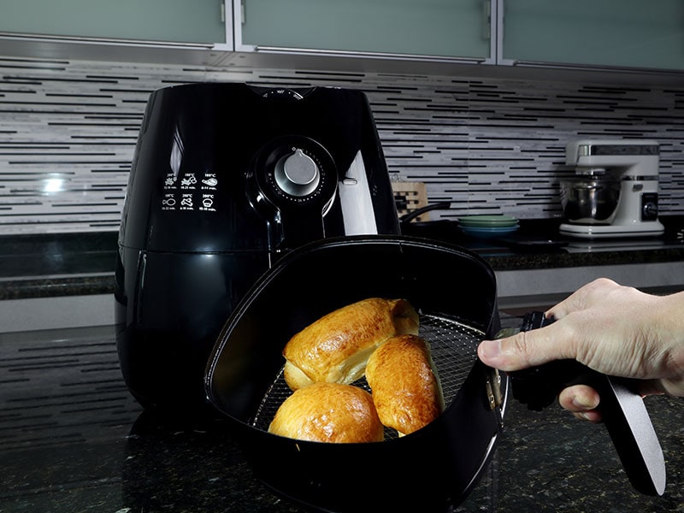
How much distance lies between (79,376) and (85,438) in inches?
6.9

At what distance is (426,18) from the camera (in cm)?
198

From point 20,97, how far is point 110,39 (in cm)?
42

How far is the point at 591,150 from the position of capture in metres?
2.08

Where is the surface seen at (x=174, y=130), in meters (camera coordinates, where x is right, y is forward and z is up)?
(-0.14, 0.55, 0.10)

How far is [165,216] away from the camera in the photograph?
53cm

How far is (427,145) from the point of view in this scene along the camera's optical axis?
235 cm

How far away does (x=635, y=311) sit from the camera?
15.3 inches

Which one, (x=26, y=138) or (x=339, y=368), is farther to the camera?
(x=26, y=138)

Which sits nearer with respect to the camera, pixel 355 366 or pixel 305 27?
pixel 355 366

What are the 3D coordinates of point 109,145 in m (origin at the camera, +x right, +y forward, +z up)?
(-0.71, 2.04, 0.34)

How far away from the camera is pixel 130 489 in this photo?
43 cm

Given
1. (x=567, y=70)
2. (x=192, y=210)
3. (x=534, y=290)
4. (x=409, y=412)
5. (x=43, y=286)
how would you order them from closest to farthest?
(x=409, y=412) → (x=192, y=210) → (x=43, y=286) → (x=534, y=290) → (x=567, y=70)

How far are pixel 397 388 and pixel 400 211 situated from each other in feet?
5.70

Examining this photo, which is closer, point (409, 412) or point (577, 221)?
point (409, 412)

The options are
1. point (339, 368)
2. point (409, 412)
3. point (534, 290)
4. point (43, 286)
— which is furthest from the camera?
point (534, 290)

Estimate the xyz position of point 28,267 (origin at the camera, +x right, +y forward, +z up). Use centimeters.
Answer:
(-81, 172, -3)

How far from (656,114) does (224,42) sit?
1754mm

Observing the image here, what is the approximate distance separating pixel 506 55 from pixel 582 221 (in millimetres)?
589

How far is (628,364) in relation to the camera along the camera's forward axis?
389mm

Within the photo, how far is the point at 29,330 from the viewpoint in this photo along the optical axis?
147 cm

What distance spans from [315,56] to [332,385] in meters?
1.65

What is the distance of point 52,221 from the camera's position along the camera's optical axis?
2.02 meters
